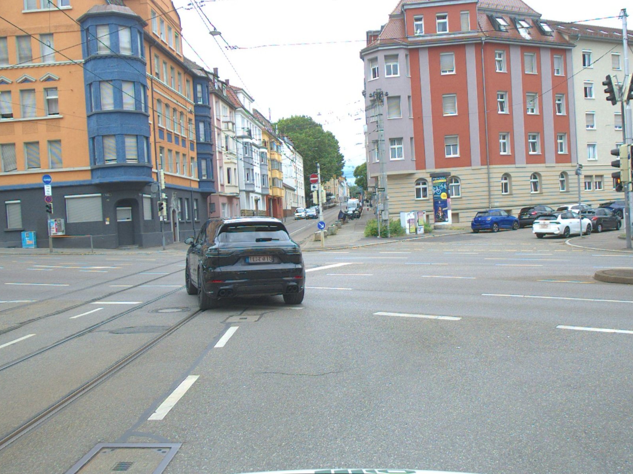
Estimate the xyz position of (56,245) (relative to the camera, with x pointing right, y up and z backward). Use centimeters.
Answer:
(-1703, -51, -4225)

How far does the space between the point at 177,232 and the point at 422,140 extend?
21.5m

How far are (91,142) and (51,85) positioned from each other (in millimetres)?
4585

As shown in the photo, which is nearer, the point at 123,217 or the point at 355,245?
the point at 355,245

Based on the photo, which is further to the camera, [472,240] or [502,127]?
[502,127]

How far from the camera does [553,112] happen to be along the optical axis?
184 feet

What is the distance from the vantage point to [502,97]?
5397cm

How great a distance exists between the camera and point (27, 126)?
42470 mm

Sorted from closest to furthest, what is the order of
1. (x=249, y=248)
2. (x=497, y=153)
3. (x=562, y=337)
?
(x=562, y=337), (x=249, y=248), (x=497, y=153)

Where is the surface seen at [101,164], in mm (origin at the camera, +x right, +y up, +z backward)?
(-13746, 4396, -41160)

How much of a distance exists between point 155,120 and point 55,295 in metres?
33.1

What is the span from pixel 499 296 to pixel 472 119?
42.6 metres

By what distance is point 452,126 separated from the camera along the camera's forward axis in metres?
53.2

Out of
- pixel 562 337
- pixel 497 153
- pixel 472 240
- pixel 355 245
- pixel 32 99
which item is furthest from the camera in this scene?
pixel 497 153

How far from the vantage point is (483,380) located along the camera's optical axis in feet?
21.6

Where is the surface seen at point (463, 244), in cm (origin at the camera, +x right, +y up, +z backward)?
(725, -36, -3144)

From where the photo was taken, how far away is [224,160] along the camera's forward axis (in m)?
69.7

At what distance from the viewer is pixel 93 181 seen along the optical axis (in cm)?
4220

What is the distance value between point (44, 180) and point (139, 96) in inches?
317

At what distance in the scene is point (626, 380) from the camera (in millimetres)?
6523

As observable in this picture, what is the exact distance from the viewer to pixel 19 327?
1144cm

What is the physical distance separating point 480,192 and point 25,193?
114 ft

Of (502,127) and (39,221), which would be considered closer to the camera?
(39,221)
